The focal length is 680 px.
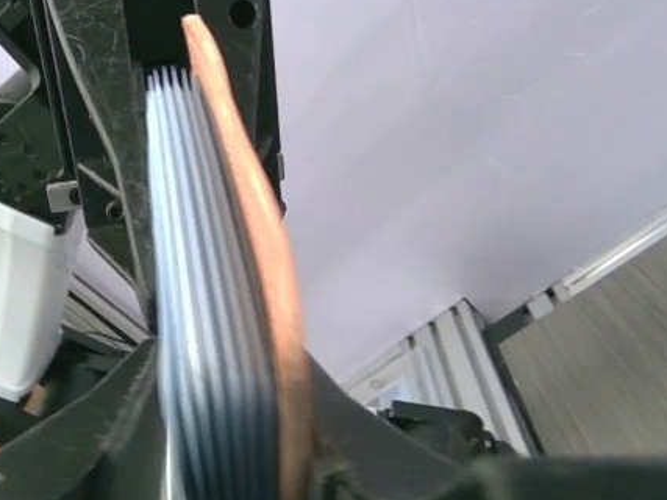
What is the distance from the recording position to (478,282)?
766 mm

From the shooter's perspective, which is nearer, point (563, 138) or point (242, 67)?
point (242, 67)

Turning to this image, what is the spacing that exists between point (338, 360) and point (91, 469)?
0.748 meters

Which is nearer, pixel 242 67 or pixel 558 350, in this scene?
pixel 242 67

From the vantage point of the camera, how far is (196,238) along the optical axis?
0.107 m

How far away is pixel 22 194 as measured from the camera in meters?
0.315

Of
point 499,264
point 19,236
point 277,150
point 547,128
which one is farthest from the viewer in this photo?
point 499,264

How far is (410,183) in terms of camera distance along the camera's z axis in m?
0.704

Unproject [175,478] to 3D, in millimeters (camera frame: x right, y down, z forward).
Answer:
(-24, 35, 99)

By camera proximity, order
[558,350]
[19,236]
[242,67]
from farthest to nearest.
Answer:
1. [558,350]
2. [19,236]
3. [242,67]

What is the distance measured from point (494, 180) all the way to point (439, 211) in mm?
61

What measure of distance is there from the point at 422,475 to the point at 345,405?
0.091 feet

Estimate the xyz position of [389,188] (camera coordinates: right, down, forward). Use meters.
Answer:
(0.054, -0.062, 0.705)

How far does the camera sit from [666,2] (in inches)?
24.93

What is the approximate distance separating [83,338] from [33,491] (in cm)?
46.0

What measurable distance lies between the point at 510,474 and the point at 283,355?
2.63 inches

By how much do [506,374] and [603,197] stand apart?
0.682ft

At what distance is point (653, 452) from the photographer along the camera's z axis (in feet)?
1.645

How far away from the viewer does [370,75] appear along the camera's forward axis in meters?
0.647

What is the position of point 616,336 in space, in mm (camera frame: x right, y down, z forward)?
(230, 73, 596)

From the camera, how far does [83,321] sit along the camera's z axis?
732mm

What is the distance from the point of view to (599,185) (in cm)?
71.4

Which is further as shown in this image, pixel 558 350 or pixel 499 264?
pixel 499 264
